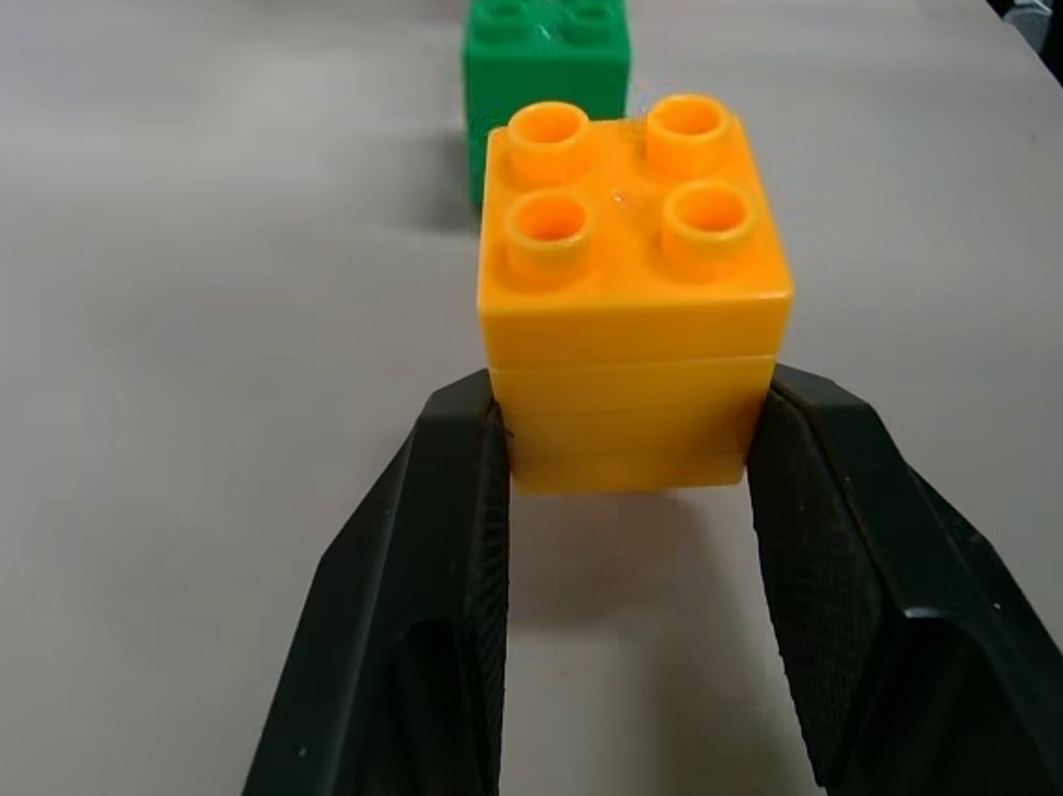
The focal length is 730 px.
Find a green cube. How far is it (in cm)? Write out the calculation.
Pixel: (544, 36)
Edges: (466, 84), (626, 84)
Span in the image = 626 - 466 = 160 px
Real span ≈ 3.0 cm
Distance from the camera = focal length × real span / span in the image = 730 × 3.0 / 160 = 13.7 cm
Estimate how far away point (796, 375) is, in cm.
8.9
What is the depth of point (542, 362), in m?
0.082
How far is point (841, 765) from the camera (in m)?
0.068
